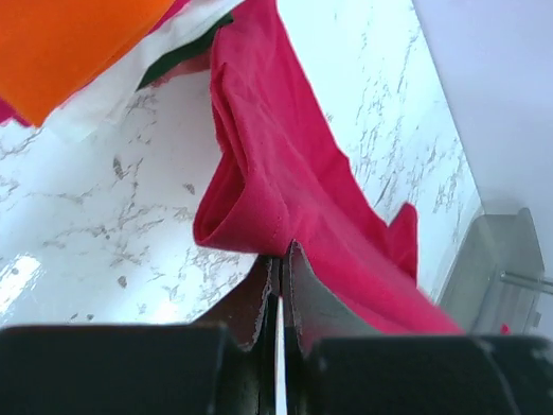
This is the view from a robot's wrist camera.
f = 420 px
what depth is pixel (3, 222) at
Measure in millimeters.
Looks like 264 millimeters.
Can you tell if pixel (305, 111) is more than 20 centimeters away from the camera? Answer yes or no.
Yes.
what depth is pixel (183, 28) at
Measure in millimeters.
277 millimeters.
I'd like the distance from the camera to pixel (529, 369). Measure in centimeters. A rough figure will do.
Somewhere near 3 centimeters.
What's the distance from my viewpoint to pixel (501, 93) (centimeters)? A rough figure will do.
It's about 58 centimeters away.
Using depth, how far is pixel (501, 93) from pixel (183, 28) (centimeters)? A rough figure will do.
They're about 50 centimeters apart.
